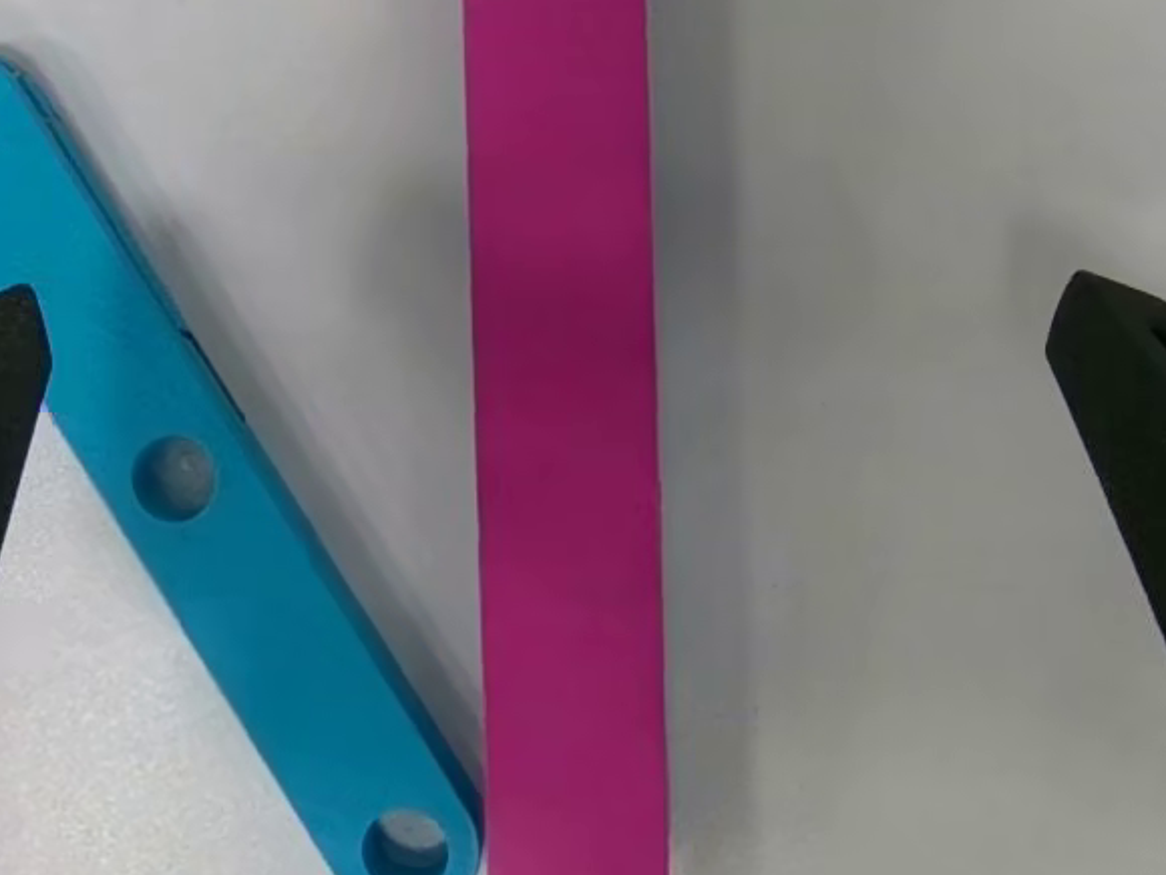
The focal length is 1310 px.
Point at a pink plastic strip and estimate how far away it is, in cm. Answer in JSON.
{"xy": [559, 89], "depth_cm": 14.0}
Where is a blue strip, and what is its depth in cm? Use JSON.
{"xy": [23, 220], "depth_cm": 15.4}
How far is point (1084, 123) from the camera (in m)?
0.144
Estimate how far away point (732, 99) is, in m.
0.149
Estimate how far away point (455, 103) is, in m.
0.154
